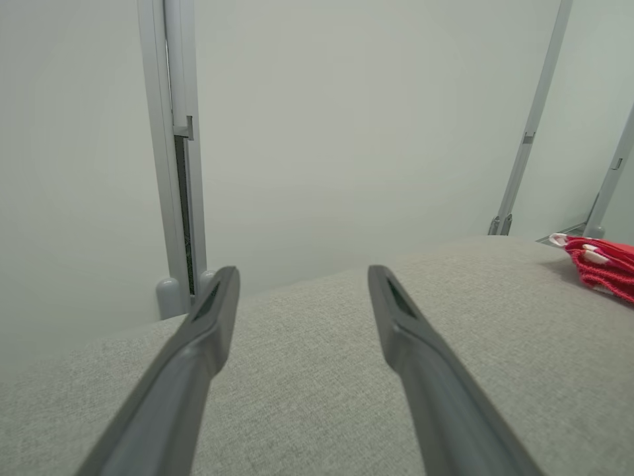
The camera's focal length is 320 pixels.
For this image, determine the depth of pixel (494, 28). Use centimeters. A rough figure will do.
I'd estimate 77 cm.
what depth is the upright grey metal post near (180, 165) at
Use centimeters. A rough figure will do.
Roughly 52 cm.
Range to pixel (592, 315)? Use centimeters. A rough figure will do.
Roughly 30 cm.
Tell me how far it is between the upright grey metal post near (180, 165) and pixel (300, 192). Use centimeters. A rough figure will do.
It's about 22 cm.
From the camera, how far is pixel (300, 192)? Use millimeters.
It's roughly 641 mm from the lens.
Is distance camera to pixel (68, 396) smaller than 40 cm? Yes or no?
yes
